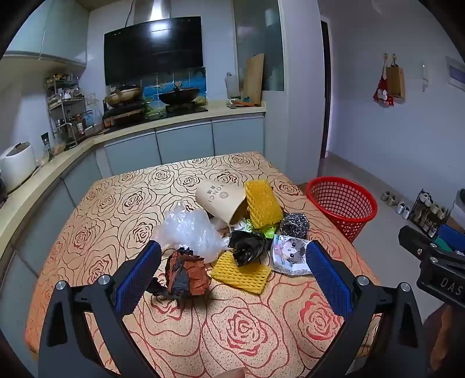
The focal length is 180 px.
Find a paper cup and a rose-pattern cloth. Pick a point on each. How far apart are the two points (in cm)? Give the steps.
Paper cup: at (225, 201), depth ~ 28.6 cm
Rose-pattern cloth: at (276, 332), depth ~ 16.3 cm
Difference across the image ~ 16.8 cm
Depth difference = 28.6 - 16.3 = 12.3 cm
Distance = sqrt(difference across the image**2 + depth difference**2) = sqrt(16.8**2 + 12.3**2) = 20.8 cm
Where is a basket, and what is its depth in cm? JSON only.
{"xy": [346, 202], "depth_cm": 48.1}
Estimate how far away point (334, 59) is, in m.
1.559
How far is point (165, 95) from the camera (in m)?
1.054
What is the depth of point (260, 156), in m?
0.615
